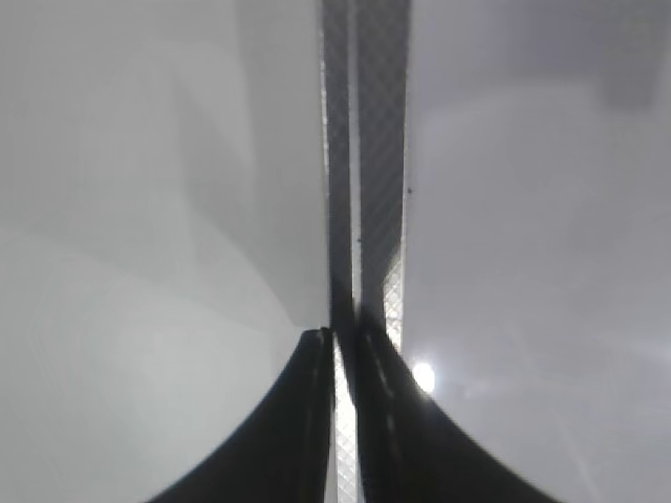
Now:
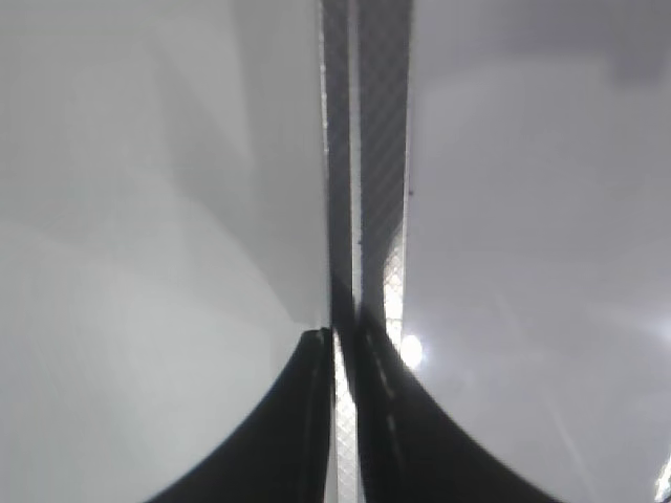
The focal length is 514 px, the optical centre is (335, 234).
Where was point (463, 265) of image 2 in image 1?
[475, 302]
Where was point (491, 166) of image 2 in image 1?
[499, 207]
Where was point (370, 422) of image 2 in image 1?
on the gripper
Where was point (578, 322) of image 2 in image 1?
[589, 358]
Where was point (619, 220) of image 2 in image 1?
[626, 259]
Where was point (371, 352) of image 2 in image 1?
on the gripper
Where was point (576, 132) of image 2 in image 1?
[581, 176]
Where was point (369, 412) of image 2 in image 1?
on the gripper
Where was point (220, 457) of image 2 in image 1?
on the gripper
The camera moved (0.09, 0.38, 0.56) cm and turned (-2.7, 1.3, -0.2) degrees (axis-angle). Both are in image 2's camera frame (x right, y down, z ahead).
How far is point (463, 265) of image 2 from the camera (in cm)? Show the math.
In image 1: (475, 302)
Lens distortion: small
Without the rotation = (475, 302) rotated by (2.7, -1.3, 0.2) degrees = (462, 278)
Disparity in y = 278 - 265 = 13 px
Pixels from centre = 278 - 234 = 44 px
Depth = (focal length * move down - pixels from centre * move ahead) / disparity = (514 * 0.38 - 44 * 0.56) / 13 = (195.32 - 24.64) / 13 = 170.68 / 13 = 13.1 cm
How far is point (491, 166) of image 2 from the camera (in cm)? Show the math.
In image 1: (499, 207)
Lens distortion: small
Without the rotation = (499, 207) rotated by (2.7, -1.3, 0.2) degrees = (487, 183)
Disparity in y = 183 - 166 = 17 px
Pixels from centre = 183 - 234 = -51 px
Depth = (focal length * move down - pixels from centre * move ahead) / disparity = (514 * 0.38 - (-51) * 0.56) / 17 = (195.32 - (-28.56)) / 17 = 223.88 / 17 = 13.2 cm
